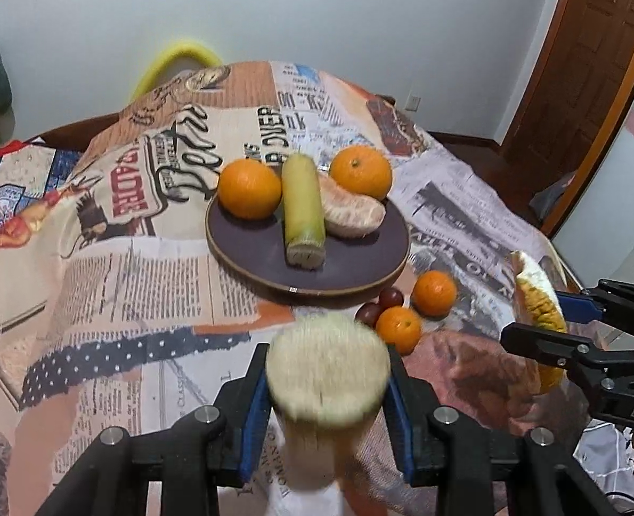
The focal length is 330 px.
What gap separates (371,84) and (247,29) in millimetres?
728

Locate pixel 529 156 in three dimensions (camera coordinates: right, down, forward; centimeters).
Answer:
(146.0, -72.2, 184.6)

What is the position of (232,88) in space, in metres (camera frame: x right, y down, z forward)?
(-0.161, -0.317, 0.541)

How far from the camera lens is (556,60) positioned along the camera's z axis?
1402 millimetres

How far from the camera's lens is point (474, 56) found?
156.6 cm

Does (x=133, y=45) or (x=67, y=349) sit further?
(x=133, y=45)

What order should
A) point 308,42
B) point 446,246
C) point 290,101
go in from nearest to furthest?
point 446,246, point 290,101, point 308,42

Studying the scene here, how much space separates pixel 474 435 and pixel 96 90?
1649 millimetres

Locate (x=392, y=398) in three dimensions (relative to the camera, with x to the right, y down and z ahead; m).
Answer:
(0.022, 0.040, 0.086)

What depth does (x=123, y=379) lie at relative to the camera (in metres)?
0.176

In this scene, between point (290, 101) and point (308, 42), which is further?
point (308, 42)

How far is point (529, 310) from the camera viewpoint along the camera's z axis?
141mm

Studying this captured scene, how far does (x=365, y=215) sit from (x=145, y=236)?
203 millimetres

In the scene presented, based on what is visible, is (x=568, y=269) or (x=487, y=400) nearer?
(x=487, y=400)

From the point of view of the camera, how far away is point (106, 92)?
1.108 meters

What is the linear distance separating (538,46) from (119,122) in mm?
2413

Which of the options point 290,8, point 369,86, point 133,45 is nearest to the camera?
point 133,45

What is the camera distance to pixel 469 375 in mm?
215

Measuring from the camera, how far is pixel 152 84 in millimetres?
1165

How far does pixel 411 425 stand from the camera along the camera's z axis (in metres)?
0.073

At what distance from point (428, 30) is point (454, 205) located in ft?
5.152

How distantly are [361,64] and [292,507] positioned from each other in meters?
1.762

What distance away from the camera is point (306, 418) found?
9.0 centimetres
